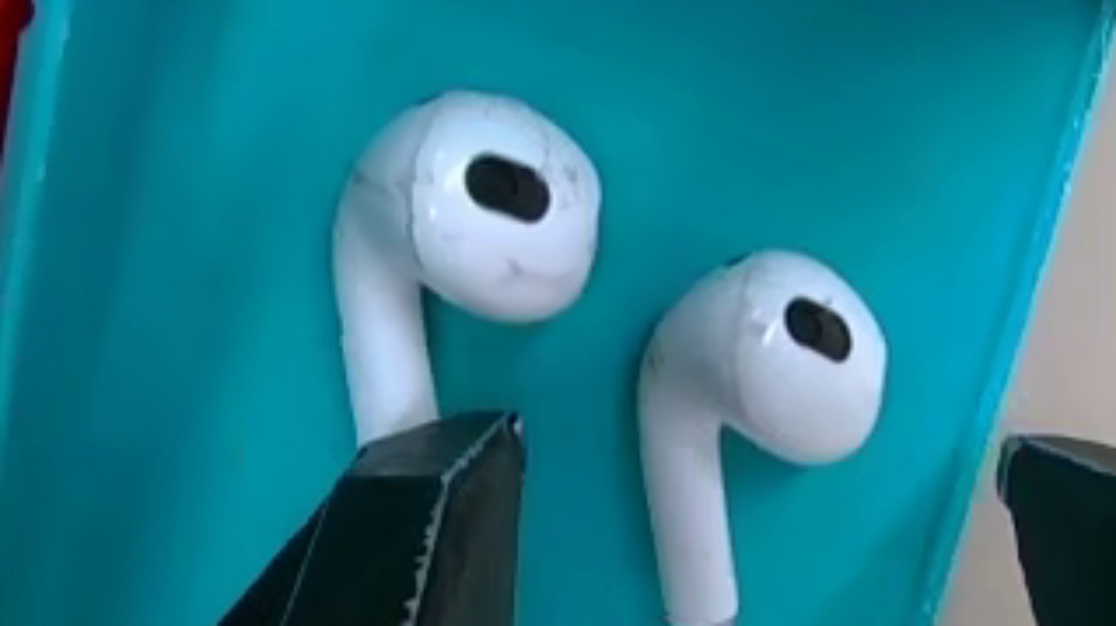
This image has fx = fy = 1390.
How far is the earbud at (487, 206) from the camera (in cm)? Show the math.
Real size ~ 2.1 cm
Endpoints: (344, 327), (569, 139)
Size in the image = sqrt((569 - 344)**2 + (327 - 139)**2) = 293 px
Depth = focal length * real size / size in the image = 1390 * 2.1 / 293 = 10.0 cm
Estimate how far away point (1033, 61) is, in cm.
11.0
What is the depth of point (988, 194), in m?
0.112
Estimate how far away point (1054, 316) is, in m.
0.118
